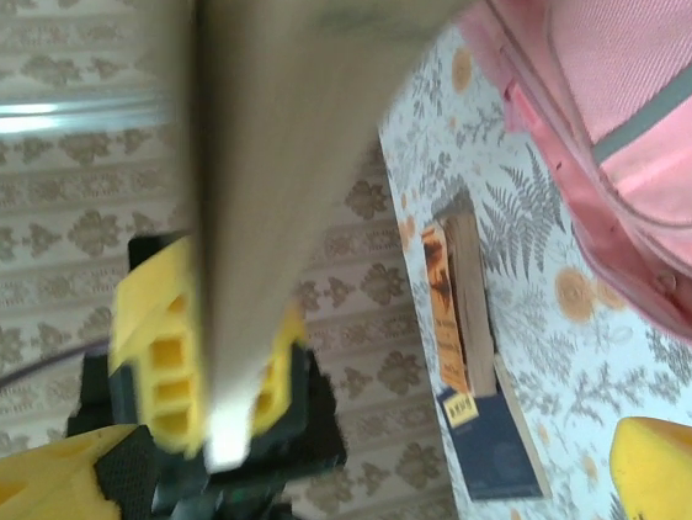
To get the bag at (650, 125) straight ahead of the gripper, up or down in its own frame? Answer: up
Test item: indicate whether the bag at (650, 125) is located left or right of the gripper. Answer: right
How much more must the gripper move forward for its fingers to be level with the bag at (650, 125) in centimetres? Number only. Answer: 12.5
